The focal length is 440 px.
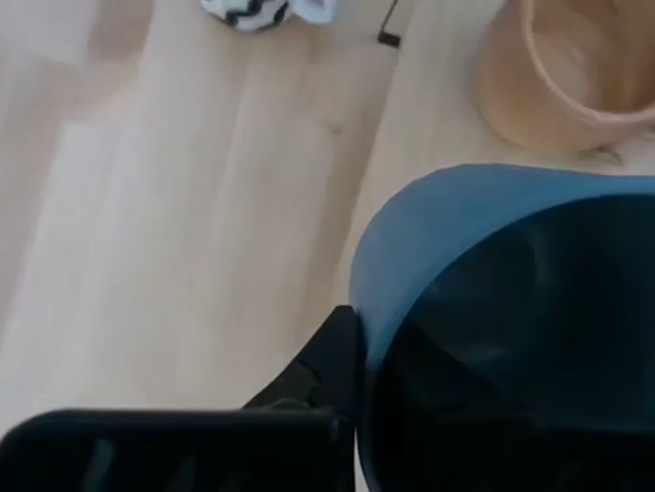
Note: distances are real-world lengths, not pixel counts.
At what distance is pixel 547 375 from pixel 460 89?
0.606 feet

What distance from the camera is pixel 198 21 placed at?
406 millimetres

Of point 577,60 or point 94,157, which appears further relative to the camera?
point 94,157

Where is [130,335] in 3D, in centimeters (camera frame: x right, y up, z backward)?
(-16.9, -7.7, -37.4)

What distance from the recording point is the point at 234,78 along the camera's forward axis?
0.406 m

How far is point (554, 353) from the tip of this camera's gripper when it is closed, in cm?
8.1

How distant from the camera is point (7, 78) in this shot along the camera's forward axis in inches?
14.89

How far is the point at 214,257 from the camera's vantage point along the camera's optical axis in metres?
0.389

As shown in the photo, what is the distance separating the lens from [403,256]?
0.318ft

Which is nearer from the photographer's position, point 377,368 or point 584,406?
point 377,368

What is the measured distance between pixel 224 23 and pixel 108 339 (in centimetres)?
30.2

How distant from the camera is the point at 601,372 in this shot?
138 millimetres

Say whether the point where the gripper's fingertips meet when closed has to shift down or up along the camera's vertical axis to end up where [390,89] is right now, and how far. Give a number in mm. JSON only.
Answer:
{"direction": "up", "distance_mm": 114}

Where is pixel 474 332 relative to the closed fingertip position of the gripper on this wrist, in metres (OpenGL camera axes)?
(0.043, -0.010, -0.046)

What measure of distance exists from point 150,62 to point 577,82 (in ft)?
1.126

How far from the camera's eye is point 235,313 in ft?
1.272

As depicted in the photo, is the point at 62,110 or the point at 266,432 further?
the point at 62,110

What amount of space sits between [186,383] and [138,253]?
12.0cm

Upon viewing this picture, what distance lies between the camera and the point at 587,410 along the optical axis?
134 mm

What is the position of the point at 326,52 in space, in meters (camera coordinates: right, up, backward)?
(-0.001, 0.183, -0.420)

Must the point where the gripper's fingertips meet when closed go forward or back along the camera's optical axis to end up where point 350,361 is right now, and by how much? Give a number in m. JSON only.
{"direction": "back", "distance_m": 0.036}

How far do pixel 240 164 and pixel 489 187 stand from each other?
0.327 metres

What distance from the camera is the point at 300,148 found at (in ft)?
1.341

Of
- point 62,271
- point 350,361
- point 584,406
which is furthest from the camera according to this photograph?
point 62,271

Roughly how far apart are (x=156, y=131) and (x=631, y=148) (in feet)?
1.194

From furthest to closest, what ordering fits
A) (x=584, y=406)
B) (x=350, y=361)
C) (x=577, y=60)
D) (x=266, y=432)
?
(x=577, y=60) → (x=584, y=406) → (x=350, y=361) → (x=266, y=432)

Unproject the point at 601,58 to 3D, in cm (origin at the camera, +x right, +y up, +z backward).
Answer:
(15.0, 10.3, -24.3)
